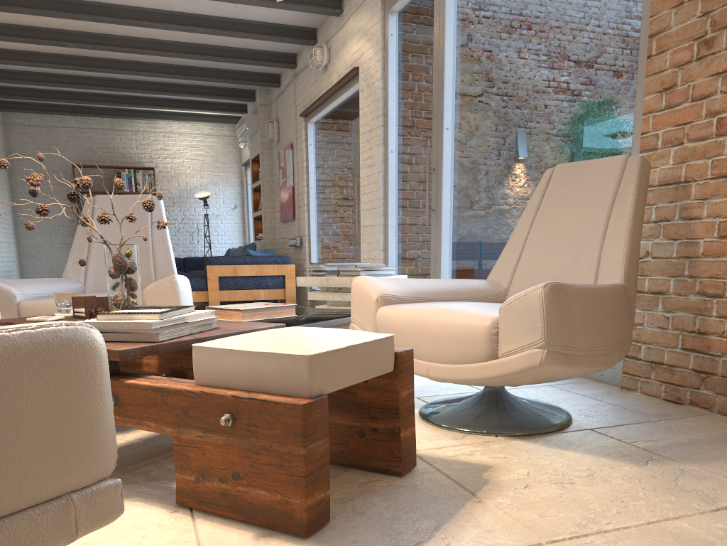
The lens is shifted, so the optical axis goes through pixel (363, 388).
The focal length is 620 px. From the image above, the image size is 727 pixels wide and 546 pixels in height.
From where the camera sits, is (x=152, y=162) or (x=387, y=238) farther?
(x=152, y=162)

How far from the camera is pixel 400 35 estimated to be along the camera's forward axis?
4992mm

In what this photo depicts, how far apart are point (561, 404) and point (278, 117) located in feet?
24.4

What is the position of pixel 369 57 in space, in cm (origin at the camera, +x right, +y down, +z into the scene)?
(5, -287, 539)

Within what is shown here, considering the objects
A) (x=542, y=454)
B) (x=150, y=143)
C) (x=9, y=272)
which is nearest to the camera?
(x=542, y=454)

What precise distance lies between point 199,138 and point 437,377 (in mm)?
10746

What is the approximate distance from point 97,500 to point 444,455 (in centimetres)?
119

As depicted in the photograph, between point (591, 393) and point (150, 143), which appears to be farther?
point (150, 143)

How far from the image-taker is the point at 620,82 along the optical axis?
9.35 feet

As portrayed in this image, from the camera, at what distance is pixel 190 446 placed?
1.49m

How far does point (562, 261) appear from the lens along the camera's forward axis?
2.48 meters

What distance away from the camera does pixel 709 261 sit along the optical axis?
2375 mm

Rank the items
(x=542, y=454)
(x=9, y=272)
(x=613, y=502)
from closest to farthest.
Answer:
1. (x=613, y=502)
2. (x=542, y=454)
3. (x=9, y=272)

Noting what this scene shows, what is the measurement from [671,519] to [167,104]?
33.3 feet

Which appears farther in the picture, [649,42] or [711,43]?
[649,42]

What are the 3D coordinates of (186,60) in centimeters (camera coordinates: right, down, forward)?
(-221, -410, 773)

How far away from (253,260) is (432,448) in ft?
19.5

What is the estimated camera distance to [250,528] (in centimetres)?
143

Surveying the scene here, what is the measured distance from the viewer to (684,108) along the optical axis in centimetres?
243

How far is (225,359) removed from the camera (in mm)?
1444

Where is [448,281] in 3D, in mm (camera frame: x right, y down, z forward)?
(365, -462, 2666)

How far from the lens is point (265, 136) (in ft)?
28.6

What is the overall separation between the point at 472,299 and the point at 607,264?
0.56 metres
